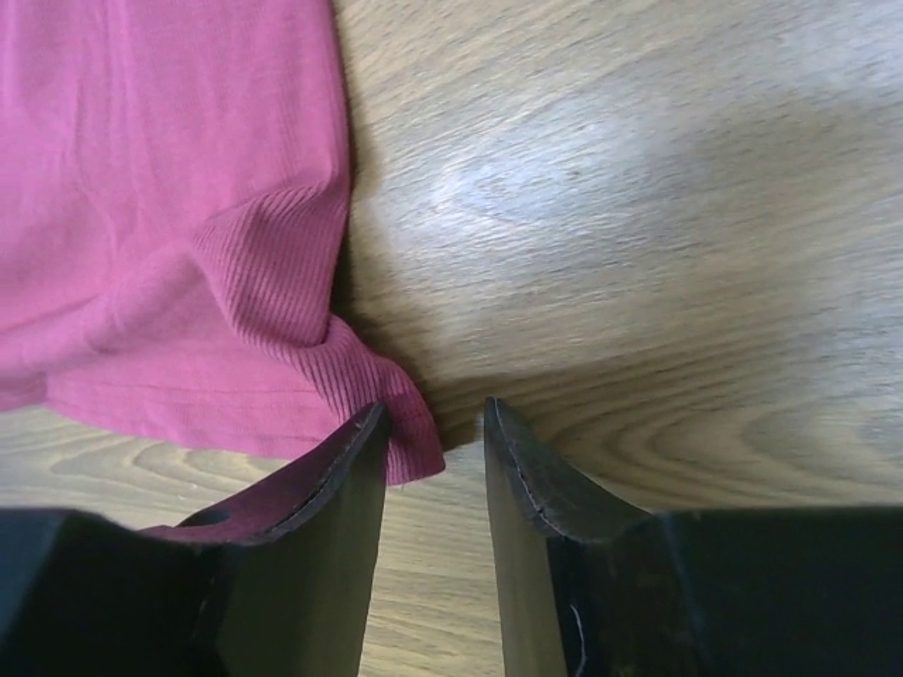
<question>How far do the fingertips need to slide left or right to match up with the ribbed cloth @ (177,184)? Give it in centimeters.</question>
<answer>left: 8.8</answer>
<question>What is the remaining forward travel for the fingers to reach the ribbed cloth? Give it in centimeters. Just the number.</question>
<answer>8.0</answer>
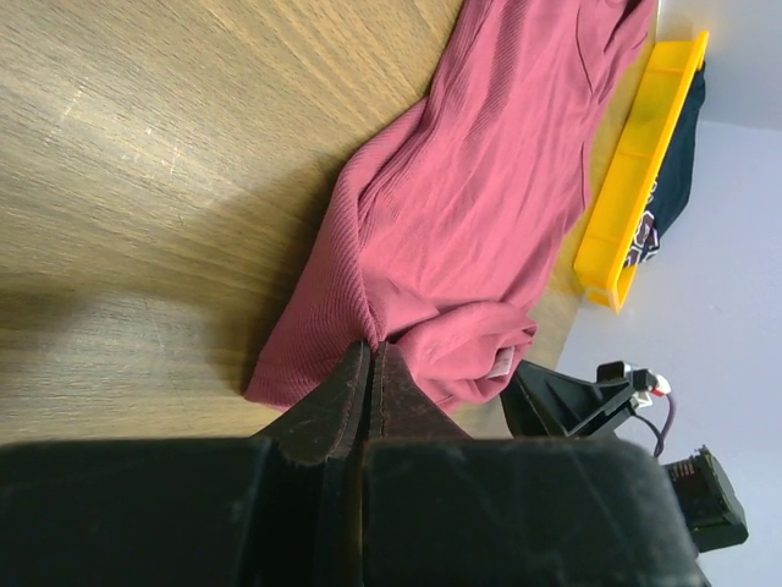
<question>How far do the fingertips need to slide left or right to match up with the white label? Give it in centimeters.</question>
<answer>right: 10.3</answer>
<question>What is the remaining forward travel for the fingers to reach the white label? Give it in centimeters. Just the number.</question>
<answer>14.1</answer>
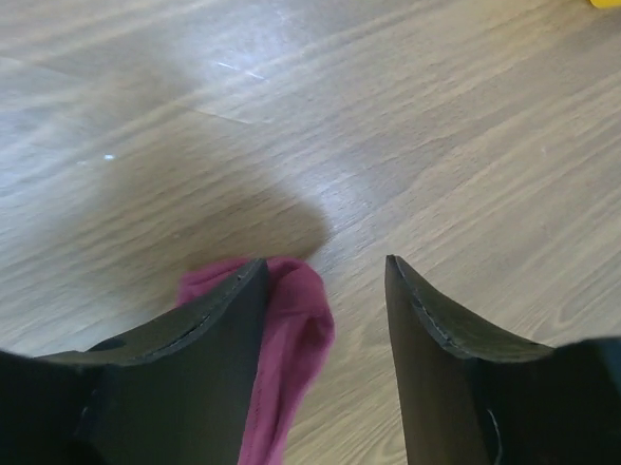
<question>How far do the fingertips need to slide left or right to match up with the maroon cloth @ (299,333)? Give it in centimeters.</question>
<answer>left: 1.1</answer>
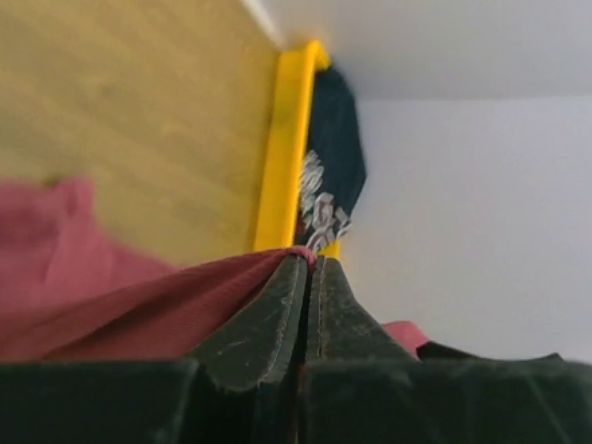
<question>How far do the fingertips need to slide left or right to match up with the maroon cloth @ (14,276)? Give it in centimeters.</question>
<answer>left: 21.6</answer>
